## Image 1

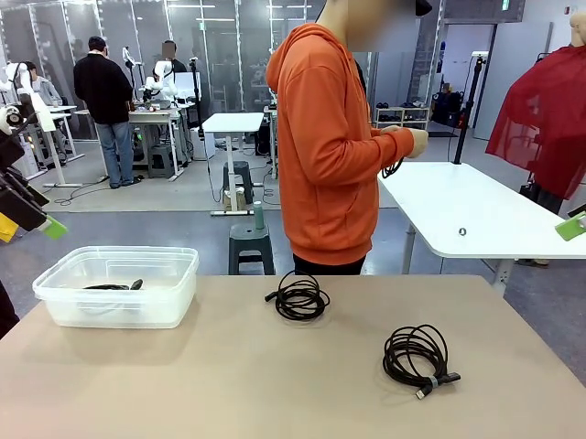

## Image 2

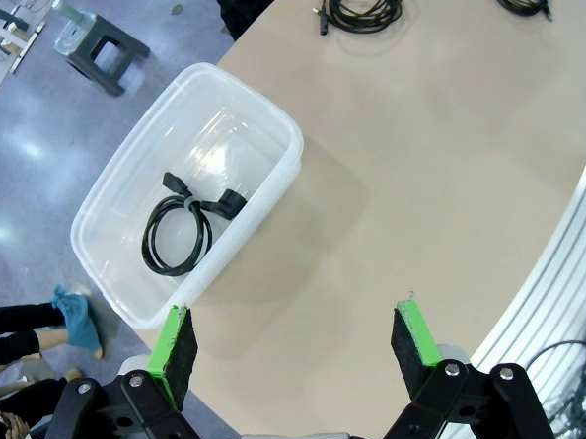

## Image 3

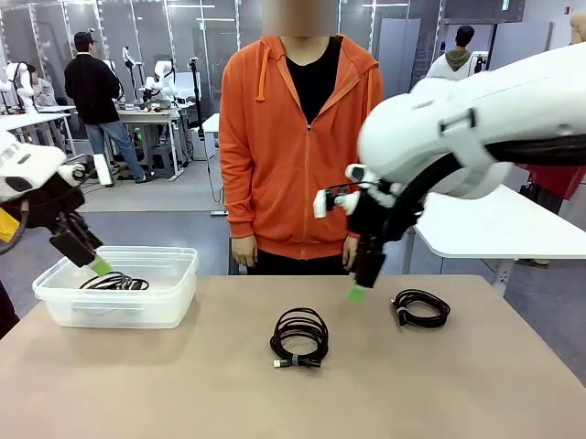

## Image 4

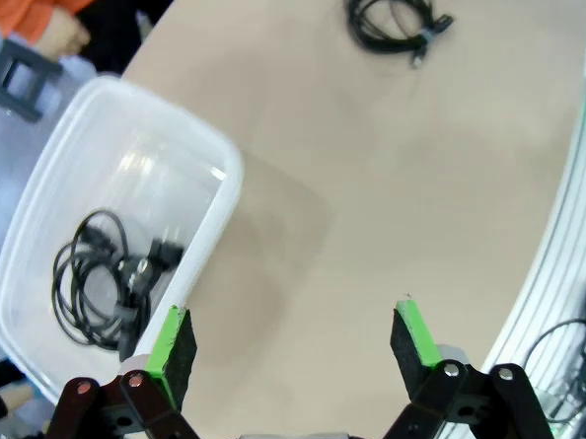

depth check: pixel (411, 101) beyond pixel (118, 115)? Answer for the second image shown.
no
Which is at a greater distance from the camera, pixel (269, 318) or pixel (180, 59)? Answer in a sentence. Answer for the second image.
Of pixel (269, 318) and pixel (180, 59), the camera is farther from pixel (180, 59).
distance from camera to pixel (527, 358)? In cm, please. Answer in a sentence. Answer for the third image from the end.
Pixel (527, 358) appears at a camera distance of 52.5 cm.
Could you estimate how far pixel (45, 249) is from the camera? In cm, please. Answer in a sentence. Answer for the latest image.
From where the picture was taken, pixel (45, 249) is about 37.1 cm away.
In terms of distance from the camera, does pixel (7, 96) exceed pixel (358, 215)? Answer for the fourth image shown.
yes
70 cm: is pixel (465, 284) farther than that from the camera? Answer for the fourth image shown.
no
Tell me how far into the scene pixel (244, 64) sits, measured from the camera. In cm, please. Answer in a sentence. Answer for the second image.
Pixel (244, 64) lies at roughly 56.5 cm from the camera.
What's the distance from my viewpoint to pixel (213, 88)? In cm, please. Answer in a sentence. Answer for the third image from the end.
Relative to the camera, pixel (213, 88) sits at a depth of 48.1 cm.
